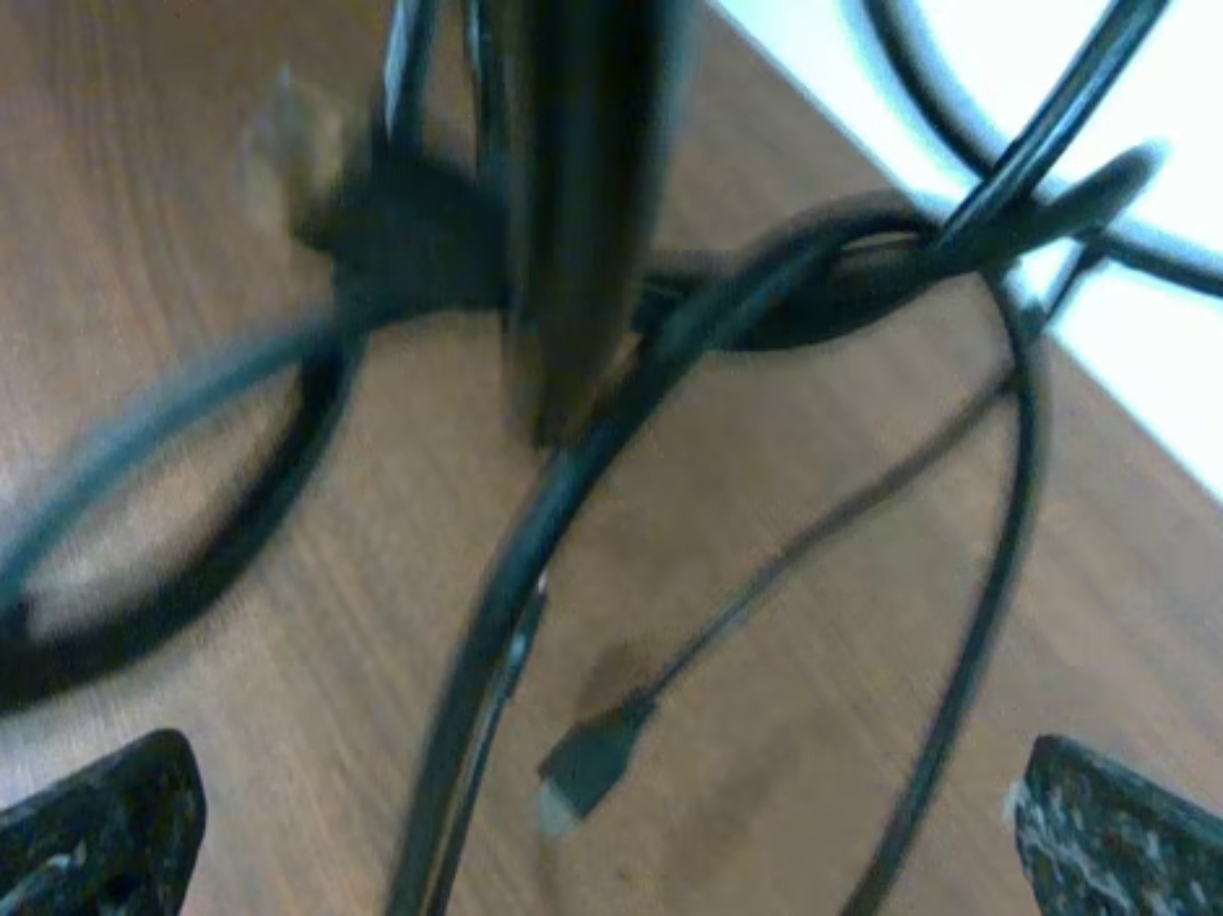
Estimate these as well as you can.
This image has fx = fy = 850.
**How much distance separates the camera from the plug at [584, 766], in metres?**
Approx. 0.303 metres

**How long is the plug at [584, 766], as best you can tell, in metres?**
Approx. 0.058 metres

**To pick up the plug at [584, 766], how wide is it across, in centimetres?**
Approx. 2.5 centimetres

